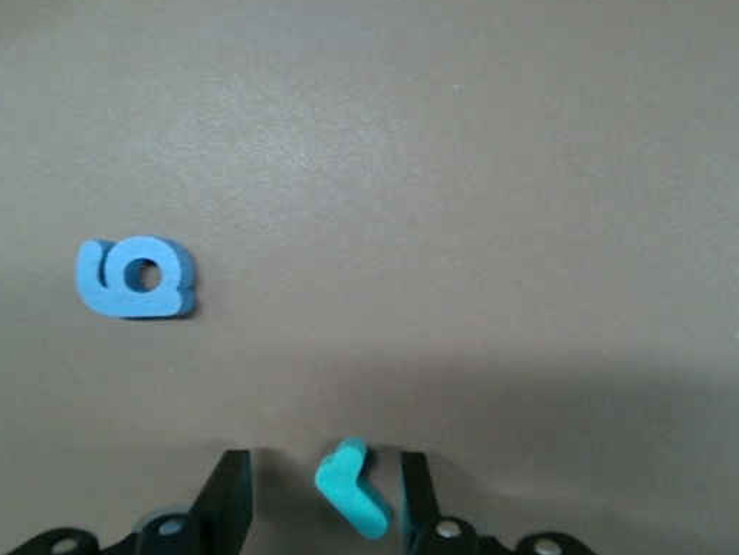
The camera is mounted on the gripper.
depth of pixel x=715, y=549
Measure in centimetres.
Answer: The camera is 15.2 cm from pixel x=715, y=549.
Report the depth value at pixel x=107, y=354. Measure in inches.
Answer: Close to 6.7 in.
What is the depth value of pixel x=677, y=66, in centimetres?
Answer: The depth is 15.3 cm.
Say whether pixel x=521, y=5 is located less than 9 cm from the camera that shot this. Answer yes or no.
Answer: No
